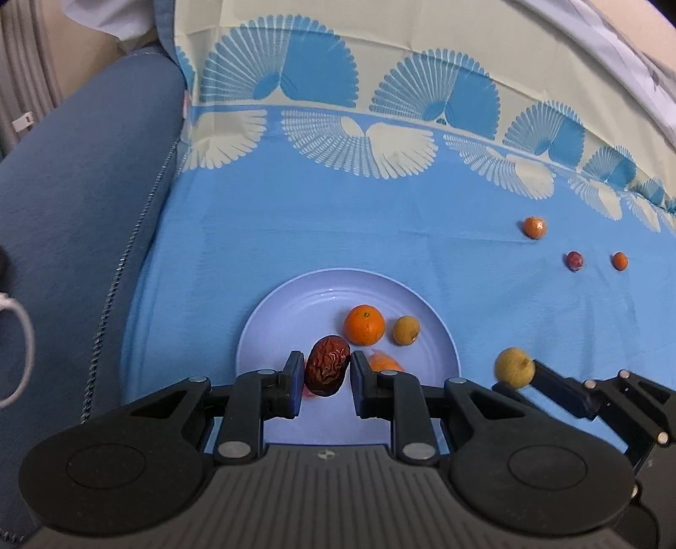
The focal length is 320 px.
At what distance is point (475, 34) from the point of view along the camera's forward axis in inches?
15.44

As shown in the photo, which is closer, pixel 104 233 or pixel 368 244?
pixel 104 233

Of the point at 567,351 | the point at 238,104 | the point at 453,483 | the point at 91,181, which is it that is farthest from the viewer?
the point at 238,104

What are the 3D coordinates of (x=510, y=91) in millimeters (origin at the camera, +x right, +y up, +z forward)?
(366, 385, 471)

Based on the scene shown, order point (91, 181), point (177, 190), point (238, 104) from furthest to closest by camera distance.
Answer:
point (238, 104) > point (177, 190) > point (91, 181)

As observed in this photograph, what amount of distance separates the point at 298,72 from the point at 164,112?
0.225 m

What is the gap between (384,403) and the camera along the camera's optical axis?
9.8 centimetres

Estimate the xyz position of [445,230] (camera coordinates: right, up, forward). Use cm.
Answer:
(15.8, 7.1, 40.6)

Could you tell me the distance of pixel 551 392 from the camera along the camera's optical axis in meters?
0.149

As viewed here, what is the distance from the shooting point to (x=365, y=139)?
0.495 meters

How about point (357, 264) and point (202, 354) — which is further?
point (357, 264)

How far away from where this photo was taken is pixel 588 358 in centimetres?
30.6

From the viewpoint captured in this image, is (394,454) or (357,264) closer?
(394,454)

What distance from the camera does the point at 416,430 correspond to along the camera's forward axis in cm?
6.9

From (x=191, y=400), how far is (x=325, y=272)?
239 millimetres

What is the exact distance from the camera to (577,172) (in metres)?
0.594

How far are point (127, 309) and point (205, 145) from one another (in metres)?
0.308

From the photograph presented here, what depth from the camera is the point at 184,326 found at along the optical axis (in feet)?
0.927

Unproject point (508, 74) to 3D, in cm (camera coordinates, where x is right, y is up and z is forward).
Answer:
(35.4, 41.0, 44.5)

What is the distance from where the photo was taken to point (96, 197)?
0.734 feet

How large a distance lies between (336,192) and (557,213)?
0.427m

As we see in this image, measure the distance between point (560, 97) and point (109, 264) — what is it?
33.55 inches

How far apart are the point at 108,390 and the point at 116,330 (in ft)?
0.201
